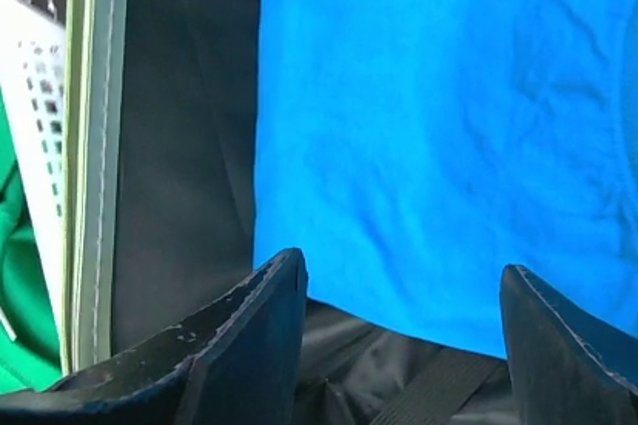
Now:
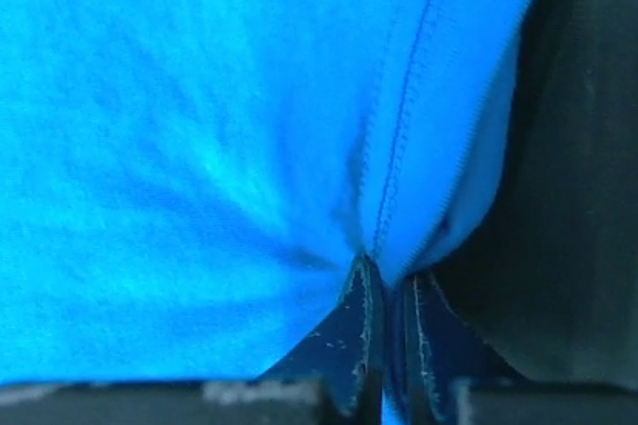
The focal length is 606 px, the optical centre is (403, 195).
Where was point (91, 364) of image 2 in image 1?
[510, 65]
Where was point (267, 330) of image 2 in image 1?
[611, 53]
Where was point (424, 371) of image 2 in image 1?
on the gripper
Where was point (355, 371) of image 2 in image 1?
on the gripper
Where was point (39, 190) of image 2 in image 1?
out of view
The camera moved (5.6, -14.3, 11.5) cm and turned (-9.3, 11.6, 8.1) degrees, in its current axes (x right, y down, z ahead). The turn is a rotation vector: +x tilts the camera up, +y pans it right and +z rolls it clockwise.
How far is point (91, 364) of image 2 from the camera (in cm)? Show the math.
In image 1: (510, 65)
Lens distortion: small
Without the rotation = (510, 65) rotated by (9.3, -11.6, -8.1) degrees = (361, -46)
Shift in y = -46 - 364 = -410 px
Pixels from centre = -46 - 195 = -241 px
Depth = (focal length * move down - pixels from centre * move ahead) / shift = (606 * (-14.3) - (-241) * 11.5) / (-410) = (-8665.8 - (-2771.5)) / (-410) = -5894.3 / (-410) = 14.4 cm
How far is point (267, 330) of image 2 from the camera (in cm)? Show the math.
In image 1: (611, 53)
Lens distortion: small
Without the rotation = (611, 53) rotated by (9.3, -11.6, -8.1) degrees = (460, -67)
Shift in y = -67 - 330 = -397 px
Pixels from centre = -67 - 195 = -262 px
Depth = (focal length * move down - pixels from centre * move ahead) / shift = (606 * (-14.3) - (-262) * 11.5) / (-397) = (-8665.8 - (-3013)) / (-397) = -5652.8 / (-397) = 14.2 cm
